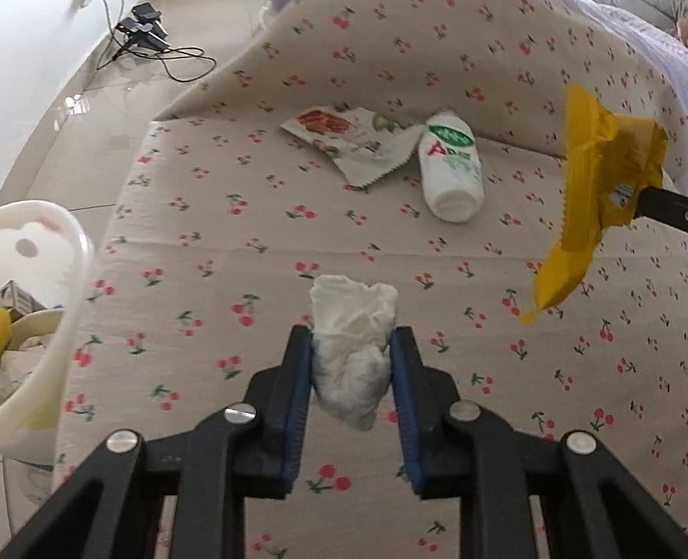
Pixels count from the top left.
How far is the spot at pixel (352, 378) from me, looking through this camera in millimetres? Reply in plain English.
About 110 millimeters from the camera.
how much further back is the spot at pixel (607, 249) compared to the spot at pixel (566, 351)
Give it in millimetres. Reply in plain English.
By about 66 millimeters.
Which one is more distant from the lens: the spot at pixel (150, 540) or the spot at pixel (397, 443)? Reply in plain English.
The spot at pixel (397, 443) sits farther back.
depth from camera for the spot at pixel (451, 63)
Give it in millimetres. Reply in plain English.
Estimated at 265 millimeters.
